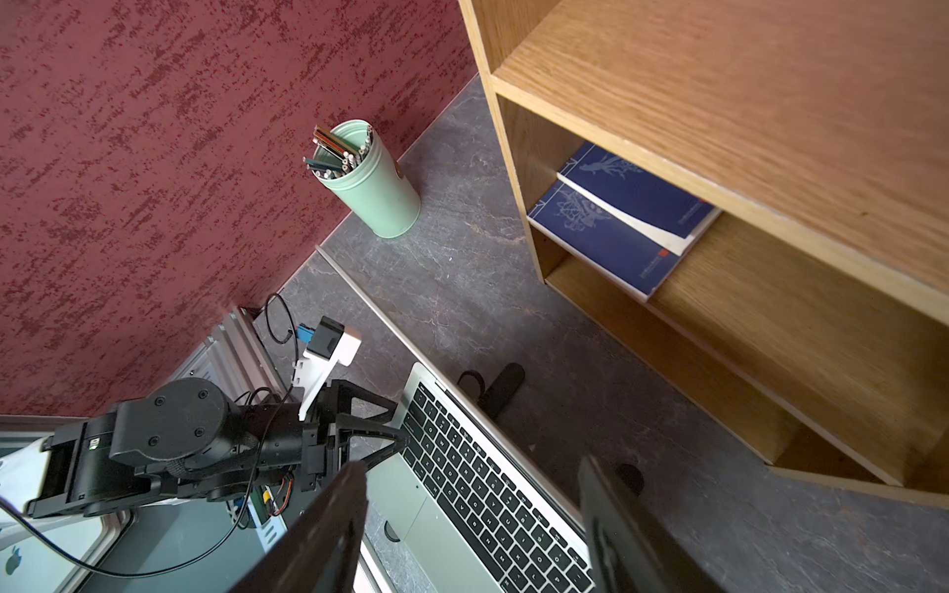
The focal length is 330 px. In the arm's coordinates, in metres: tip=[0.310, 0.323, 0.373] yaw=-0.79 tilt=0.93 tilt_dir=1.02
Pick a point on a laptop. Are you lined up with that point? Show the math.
Laptop: pixel (469, 507)
Going straight down, the gripper lands at: (559, 461)
Gap right in the image ~ -0.090 m
Gap up in the image ~ -0.041 m
Image right, in the arm's axes = (cos(yaw), sin(yaw)) = (cos(-0.79), sin(-0.79)) = (0.704, -0.710)
Image up, in the arm's axes = (-sin(yaw), cos(yaw)) = (0.710, 0.704)
Move = gap right * image right + gap up * image up = -0.090 * (0.704, -0.710) + (-0.041) * (0.710, 0.704) = (-0.092, 0.035) m
Goal = tip + move = (0.310, 0.323) + (-0.092, 0.035) = (0.218, 0.358) m
Length of the move = sqrt((-0.092)**2 + 0.035**2) = 0.098 m
Lined up (within 0.02 m)? 0.098 >= 0.02, so no
